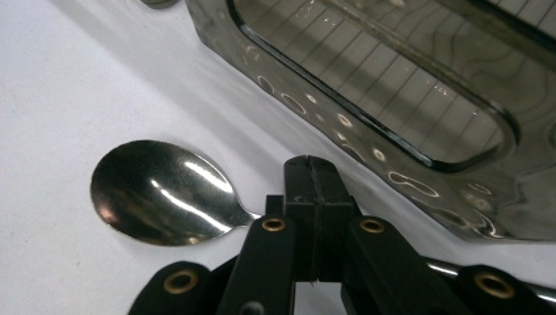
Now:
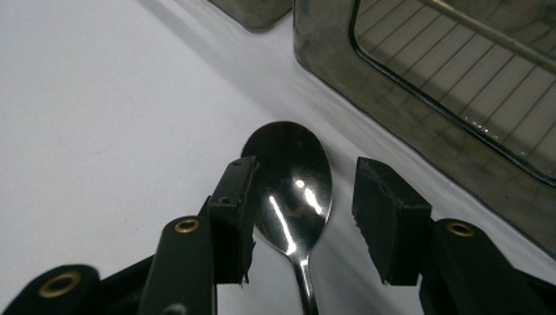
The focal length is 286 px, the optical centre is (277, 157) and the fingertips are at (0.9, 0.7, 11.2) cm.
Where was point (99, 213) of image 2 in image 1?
out of view
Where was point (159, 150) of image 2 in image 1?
[50, 150]
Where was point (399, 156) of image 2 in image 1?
[307, 138]
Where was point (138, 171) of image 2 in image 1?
[26, 175]
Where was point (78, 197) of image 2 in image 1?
out of view
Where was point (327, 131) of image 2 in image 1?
[235, 117]
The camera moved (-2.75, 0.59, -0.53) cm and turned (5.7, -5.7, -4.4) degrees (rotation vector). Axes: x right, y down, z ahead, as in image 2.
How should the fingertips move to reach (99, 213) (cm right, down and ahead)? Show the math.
Same point in image 1: out of view, so can't triangulate
Estimated depth ~ 12.1 cm
Right of the camera = (x - centre x) * depth / focal length = (99 - 277) * 12.1 / 286 = -7.5 cm
Down from the camera = (y - centre y) * depth / focal length = (213 - 157) * 12.1 / 286 = 2.4 cm
From the fingertips = (right, down, depth) - fingertips = (-7.5, 2.4, 12.1) - (0.9, 0.7, 11.2) = (-8.4, 1.7, 0.9) cm
Between the fingers? no
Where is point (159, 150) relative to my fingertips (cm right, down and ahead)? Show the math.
Same point in image 1: (50, 150)
Lens distortion: small
Corrected for the turn = (50, 150) rotated by (-5.7, 5.7, 4.4) degrees = (93, 163)
Shift in x = 93 - 159 = -66 px
Pixels from centre = 93 - 277 = -184 px
Depth = (focal length * move right - pixels from centre * move ahead) / shift = (286 * (-2.75) - (-184) * (-0.53)) / (-66) = (-786.5 - 97.52) / (-66) = -884.02 / (-66) = 13.4 cm
Right of the camera = (x - centre x) * depth / focal length = (159 - 277) * 13.4 / 286 = -5.5 cm
Down from the camera = (y - centre y) * depth / focal length = (150 - 157) * 13.4 / 286 = -0.3 cm
From the fingertips = (right, down, depth) - fingertips = (-5.5, -0.3, 13.4) - (0.9, 0.7, 11.2) = (-6.4, -1.0, 2.2) cm
Between the fingers? no
